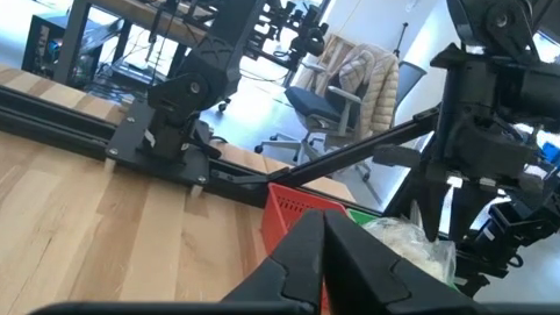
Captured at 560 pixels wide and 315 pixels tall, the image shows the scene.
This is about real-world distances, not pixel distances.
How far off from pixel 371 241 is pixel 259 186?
450mm

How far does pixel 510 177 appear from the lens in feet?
1.240

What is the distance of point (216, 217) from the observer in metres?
0.464

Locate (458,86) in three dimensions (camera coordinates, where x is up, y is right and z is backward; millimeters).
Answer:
(77, 194, -402)

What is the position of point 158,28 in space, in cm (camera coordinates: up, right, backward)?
(54.4, -51.0, -160.1)

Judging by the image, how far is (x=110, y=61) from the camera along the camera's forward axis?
2.712 m

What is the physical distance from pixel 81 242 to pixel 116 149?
0.479 ft

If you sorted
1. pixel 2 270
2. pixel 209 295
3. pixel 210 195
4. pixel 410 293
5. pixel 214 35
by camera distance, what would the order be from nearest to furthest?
pixel 410 293 < pixel 2 270 < pixel 209 295 < pixel 214 35 < pixel 210 195

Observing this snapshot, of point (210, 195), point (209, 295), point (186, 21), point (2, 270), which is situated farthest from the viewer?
point (186, 21)

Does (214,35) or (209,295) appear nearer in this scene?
(209,295)

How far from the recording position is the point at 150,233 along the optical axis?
1.278 feet

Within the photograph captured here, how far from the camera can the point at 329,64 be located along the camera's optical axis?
11.739ft

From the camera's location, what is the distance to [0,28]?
2734mm

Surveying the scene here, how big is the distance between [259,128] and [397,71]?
128.0 cm

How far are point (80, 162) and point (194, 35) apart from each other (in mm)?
1294

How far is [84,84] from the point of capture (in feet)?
7.150

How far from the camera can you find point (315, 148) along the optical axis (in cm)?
355.8

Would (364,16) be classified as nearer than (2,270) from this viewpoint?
No

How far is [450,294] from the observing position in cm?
5.9

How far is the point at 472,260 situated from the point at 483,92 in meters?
0.384

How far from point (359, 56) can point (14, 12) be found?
2915 millimetres

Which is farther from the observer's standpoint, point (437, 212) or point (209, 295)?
point (437, 212)

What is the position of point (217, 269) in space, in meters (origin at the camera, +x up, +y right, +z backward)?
(-0.114, -0.063, -0.385)
